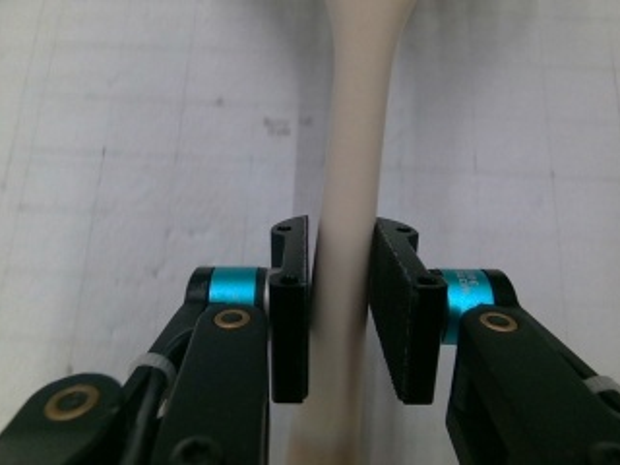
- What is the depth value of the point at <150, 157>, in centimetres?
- 13.2 centimetres.
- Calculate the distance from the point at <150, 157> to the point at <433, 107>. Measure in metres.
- 0.092 metres.
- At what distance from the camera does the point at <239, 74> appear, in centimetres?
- 13.9 centimetres.
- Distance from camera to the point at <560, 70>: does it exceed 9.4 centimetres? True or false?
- True.
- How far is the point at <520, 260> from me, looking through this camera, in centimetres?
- 12.6 centimetres.
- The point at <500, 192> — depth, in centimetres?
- 13.1 centimetres.
